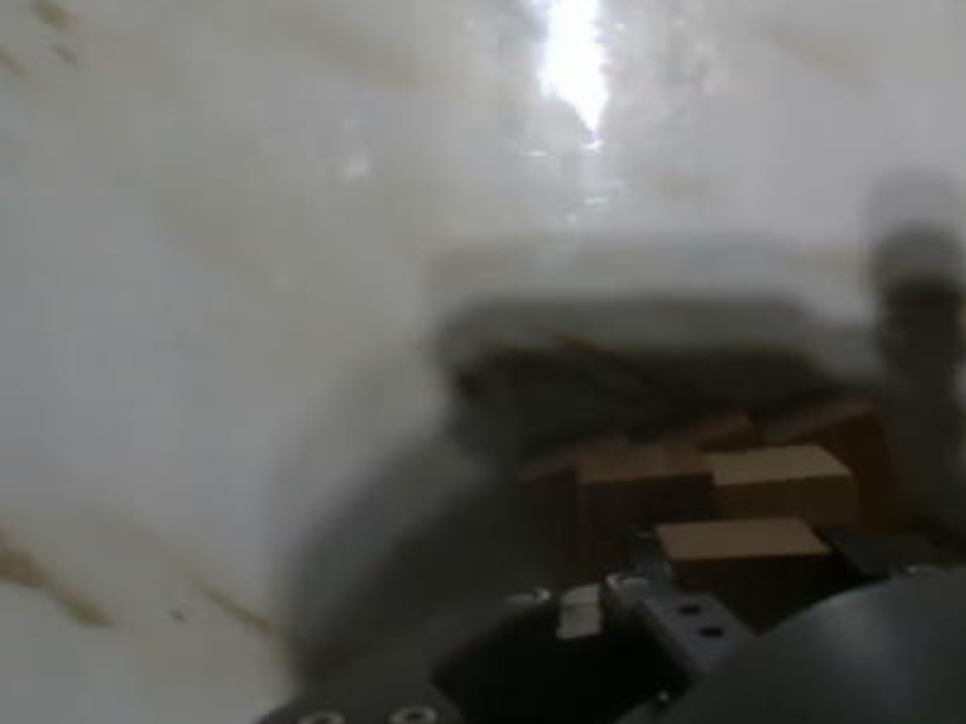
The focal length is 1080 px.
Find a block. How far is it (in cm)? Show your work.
Pixel: (785, 480)
Edge pixels: (715, 486), (854, 486)
Size in the image = 854 - 715 = 139 px
Actual size ≈ 3.0 cm
Distance from the camera = focal length · actual size / size in the image = 1080 · 3.0 / 139 = 23.3 cm
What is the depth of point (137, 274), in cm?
28.5
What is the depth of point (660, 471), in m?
0.24
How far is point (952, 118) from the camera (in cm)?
28.4
